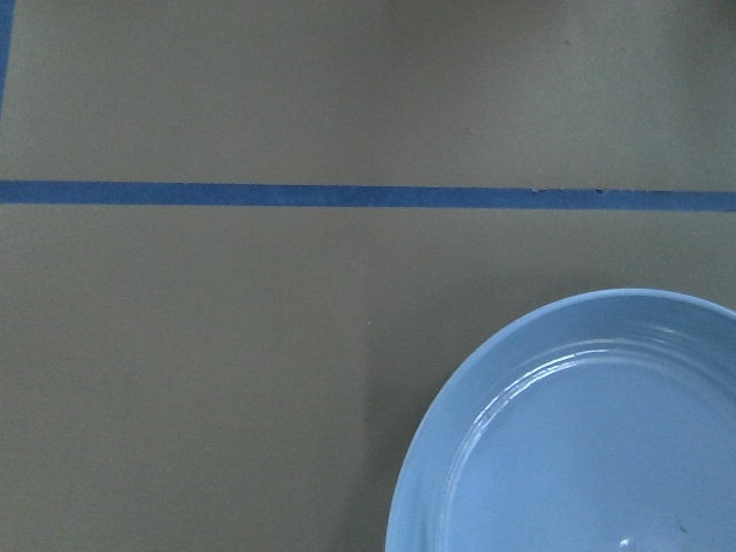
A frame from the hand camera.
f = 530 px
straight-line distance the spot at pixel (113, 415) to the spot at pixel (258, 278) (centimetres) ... 7.6
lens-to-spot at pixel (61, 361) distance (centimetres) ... 20.8
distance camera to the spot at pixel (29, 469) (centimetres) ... 19.9
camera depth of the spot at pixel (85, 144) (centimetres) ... 22.7
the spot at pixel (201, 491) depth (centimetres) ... 20.4
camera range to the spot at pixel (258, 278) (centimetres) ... 22.3
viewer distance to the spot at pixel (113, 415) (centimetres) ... 20.6
